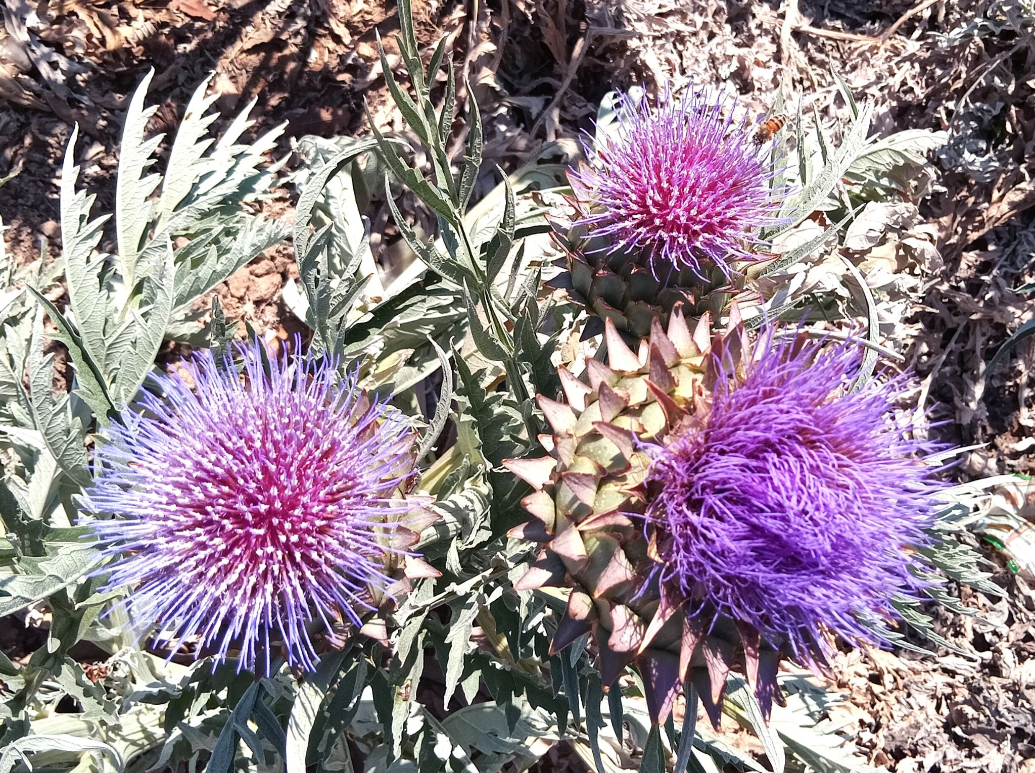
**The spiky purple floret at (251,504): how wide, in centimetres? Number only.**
11.2

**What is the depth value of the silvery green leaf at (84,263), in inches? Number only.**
16.2

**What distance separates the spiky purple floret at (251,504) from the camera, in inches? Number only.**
14.3

